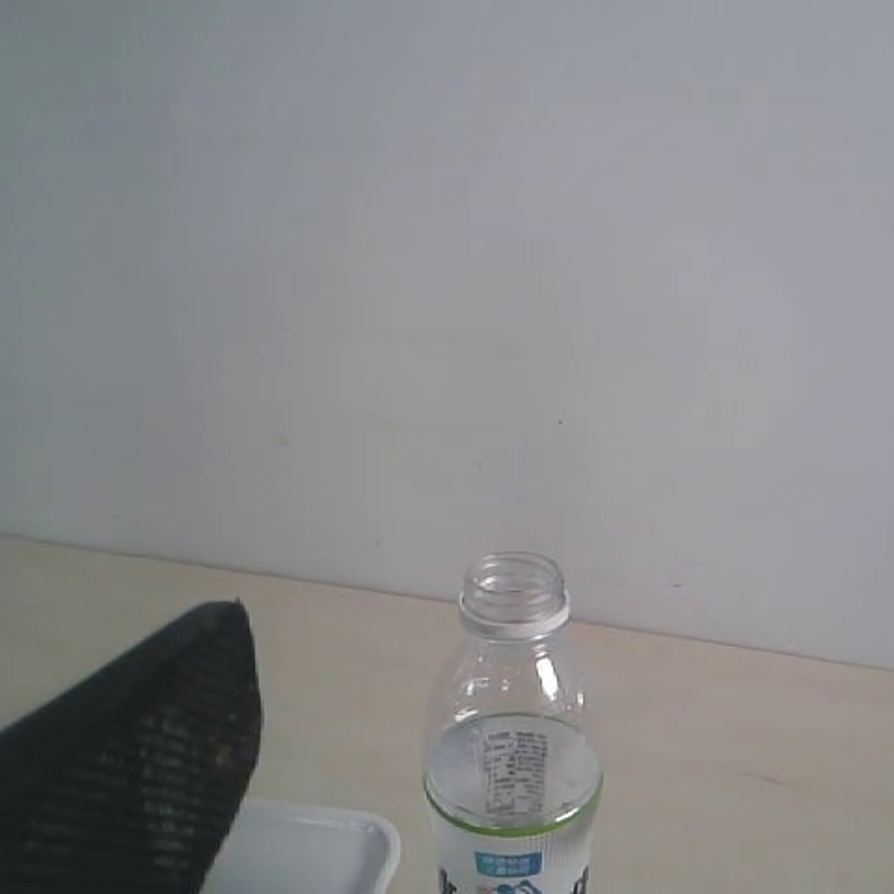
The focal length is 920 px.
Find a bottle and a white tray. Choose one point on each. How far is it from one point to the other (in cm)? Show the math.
Bottle: at (511, 764), depth ≈ 33.6 cm
White tray: at (284, 848), depth ≈ 49.2 cm
Gap across the image ≈ 16.9 cm
Depth gap = 49.2 − 33.6 = 15.6 cm
Total distance = √(gap across the image² + depth gap²) = √(16.9² + 15.6²) = 23.0 cm
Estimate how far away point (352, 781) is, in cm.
54.6
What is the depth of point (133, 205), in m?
0.657
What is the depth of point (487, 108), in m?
0.581
